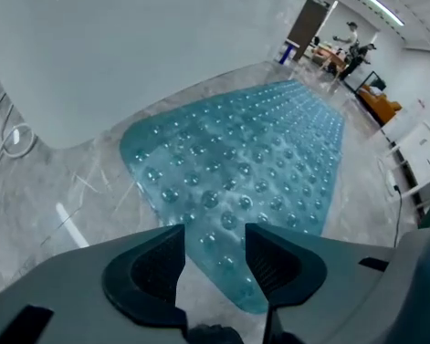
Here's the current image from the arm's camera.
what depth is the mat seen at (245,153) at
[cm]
25.9 cm
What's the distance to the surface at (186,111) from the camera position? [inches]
10.7 in
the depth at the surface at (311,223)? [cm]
23.0 cm
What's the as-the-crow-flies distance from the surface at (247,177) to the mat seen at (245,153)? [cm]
5.0 cm
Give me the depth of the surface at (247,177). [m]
0.235 m
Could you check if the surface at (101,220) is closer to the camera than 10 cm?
no
